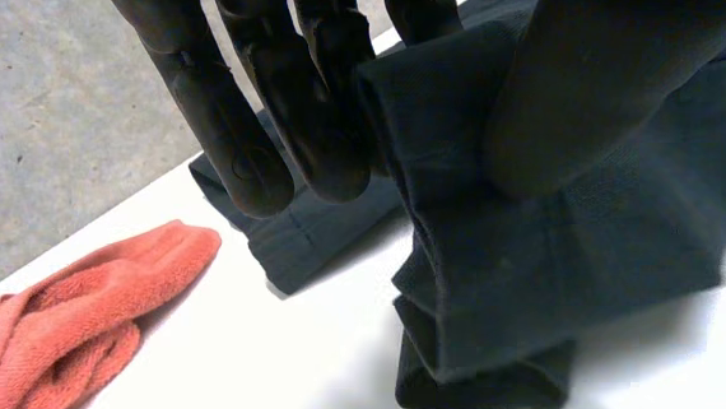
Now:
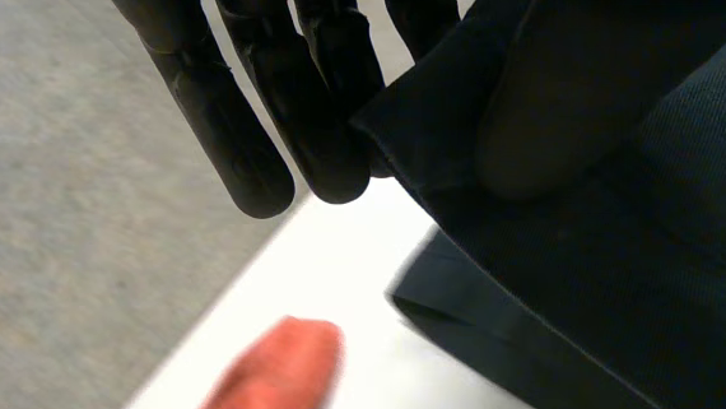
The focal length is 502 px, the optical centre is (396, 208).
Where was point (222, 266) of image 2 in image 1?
[134, 170]
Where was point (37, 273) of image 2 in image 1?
out of view
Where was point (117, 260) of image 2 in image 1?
[21, 132]
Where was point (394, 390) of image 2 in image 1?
[248, 296]
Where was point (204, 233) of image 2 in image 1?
[123, 131]
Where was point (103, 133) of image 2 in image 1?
out of view
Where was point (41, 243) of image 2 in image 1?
out of view
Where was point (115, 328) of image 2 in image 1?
[1, 201]
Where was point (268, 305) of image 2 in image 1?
[166, 211]
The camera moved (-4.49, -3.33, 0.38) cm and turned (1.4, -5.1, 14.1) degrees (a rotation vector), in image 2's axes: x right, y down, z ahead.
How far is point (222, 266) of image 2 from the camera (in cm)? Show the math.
In image 1: (134, 170)
Lens distortion: small
Without the rotation = (134, 170) rotated by (-1.4, 5.1, -14.1) degrees = (188, 240)
Disparity in x = 188 − 222 = -34 px
Pixels from centre = 188 − 396 = -208 px
Depth = (focal length × move right − pixels from centre × move ahead) ÷ disparity = (502 × (-4.49) − (-208) × 0.38) ÷ (-34) = (-2253.98 − (-79.04)) ÷ (-34) = -2174.94 ÷ (-34) = 64.0 cm
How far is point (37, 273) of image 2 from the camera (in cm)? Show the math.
In image 1: out of view, so can't triangulate
Depth ≈ 53.6 cm
